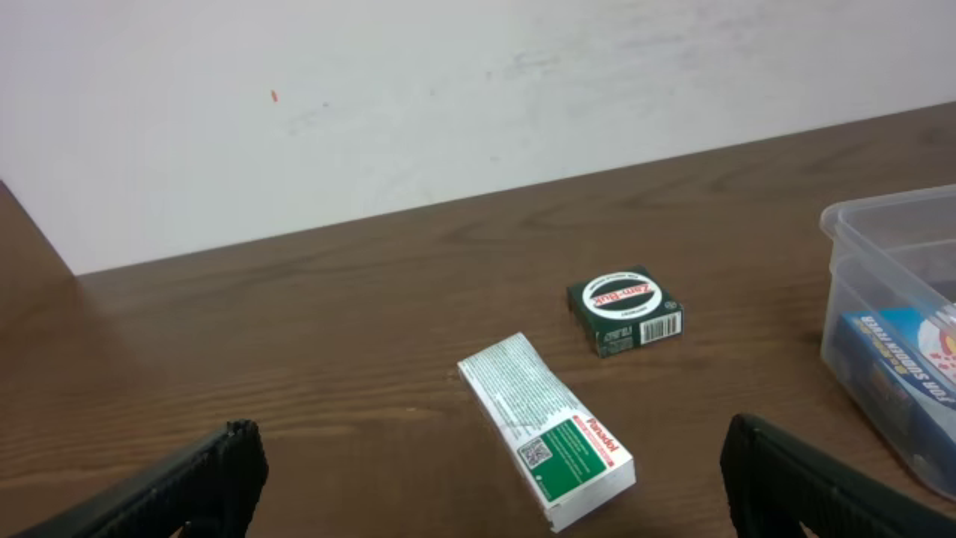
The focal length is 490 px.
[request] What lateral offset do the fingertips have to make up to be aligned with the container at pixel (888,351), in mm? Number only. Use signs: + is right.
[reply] +206
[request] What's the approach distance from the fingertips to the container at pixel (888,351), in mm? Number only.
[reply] 129
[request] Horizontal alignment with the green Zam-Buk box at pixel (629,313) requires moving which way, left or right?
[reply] right
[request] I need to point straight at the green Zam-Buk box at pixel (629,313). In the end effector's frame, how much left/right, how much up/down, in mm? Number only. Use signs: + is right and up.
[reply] +103, -102
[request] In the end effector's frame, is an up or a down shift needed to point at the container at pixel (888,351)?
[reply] down
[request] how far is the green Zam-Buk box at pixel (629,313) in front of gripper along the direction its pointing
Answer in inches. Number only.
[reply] 8.6
